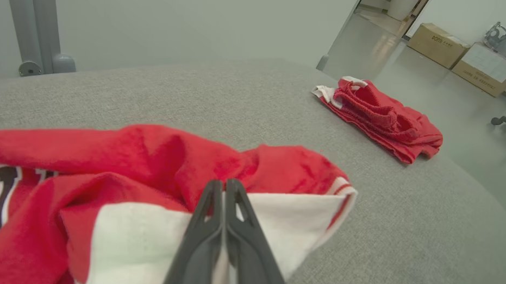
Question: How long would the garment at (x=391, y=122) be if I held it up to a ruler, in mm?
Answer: 163 mm.

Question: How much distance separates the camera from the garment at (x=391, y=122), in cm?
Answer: 33.2 cm.

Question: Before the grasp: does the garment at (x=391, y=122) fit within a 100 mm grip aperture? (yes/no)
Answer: Yes.

